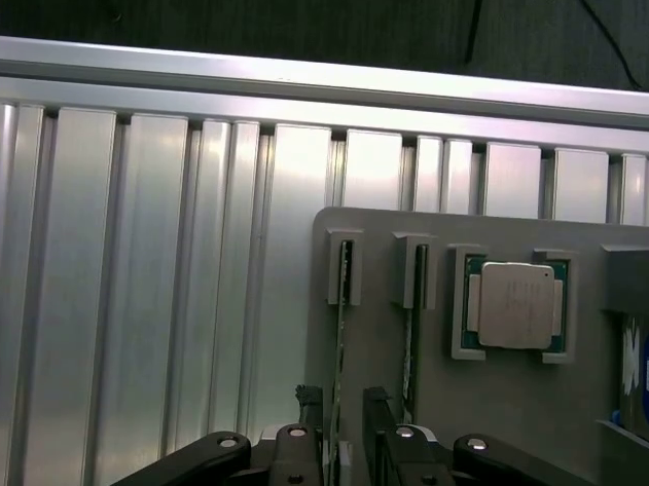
> Range to the ram at (x=339, y=337)?
A) 19 centimetres B) 11 centimetres
A)
> How far does the camera sit from the point at (x=603, y=151)?
A) 101 centimetres B) 23 centimetres C) 48 centimetres
B)
> How far does the grey parts holder at (x=508, y=419) sit from the ram at (x=339, y=337)?
A) 10 centimetres B) 5 centimetres
A)
> Let me know the depth of the point at (x=543, y=37).
A) 63 centimetres B) 35 centimetres C) 202 centimetres D) 113 centimetres
D)
> Estimate the real-world distance between the point at (x=603, y=151) and the processor chip at (x=518, y=305).
A) 11 centimetres B) 7 centimetres
A)
> What is the depth value of the processor chip at (x=518, y=305)?
A) 5 centimetres B) 20 centimetres C) 10 centimetres D) 2 centimetres
B)
> Quick one: depth of the grey parts holder at (x=508, y=419)?
A) 21 centimetres B) 46 centimetres
A)
